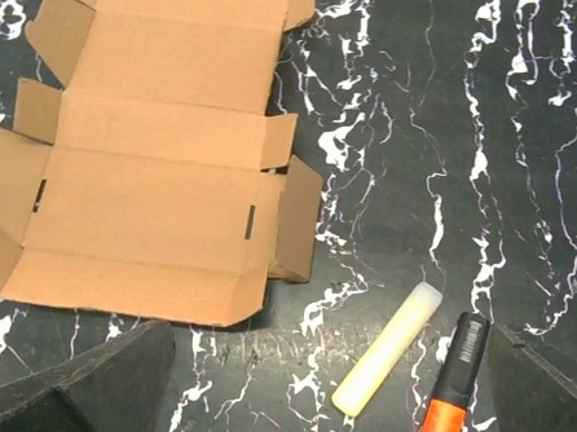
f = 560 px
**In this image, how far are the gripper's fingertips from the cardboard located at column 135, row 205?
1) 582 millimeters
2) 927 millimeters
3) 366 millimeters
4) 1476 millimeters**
3) 366 millimeters

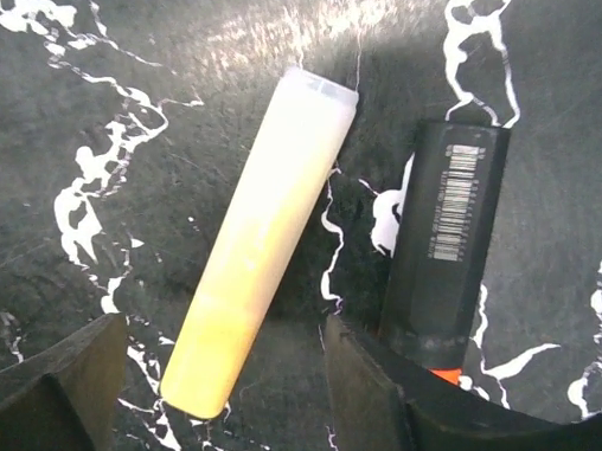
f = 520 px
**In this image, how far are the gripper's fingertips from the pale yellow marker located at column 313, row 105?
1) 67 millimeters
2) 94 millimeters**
1) 67 millimeters

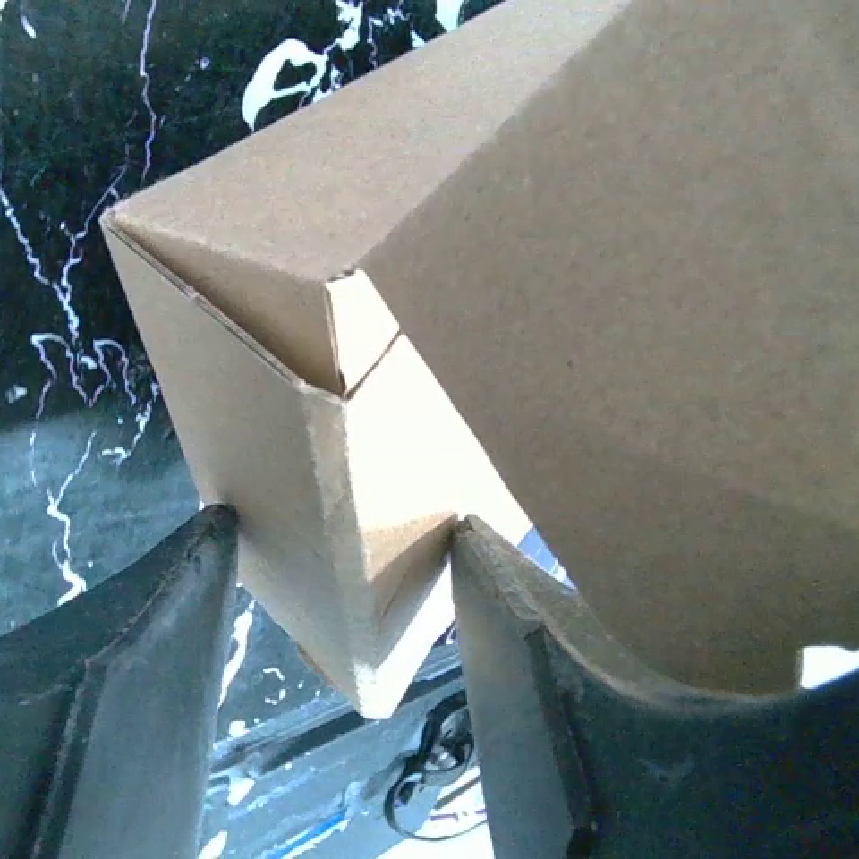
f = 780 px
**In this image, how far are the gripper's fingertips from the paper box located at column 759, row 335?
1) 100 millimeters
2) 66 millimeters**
1) 100 millimeters

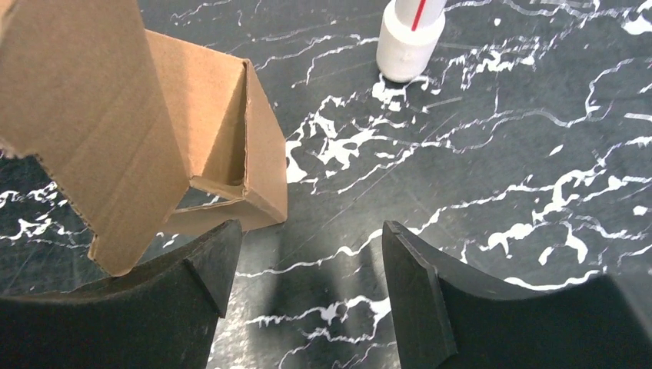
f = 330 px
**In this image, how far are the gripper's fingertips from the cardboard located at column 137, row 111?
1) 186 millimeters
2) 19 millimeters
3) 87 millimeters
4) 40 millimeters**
3) 87 millimeters

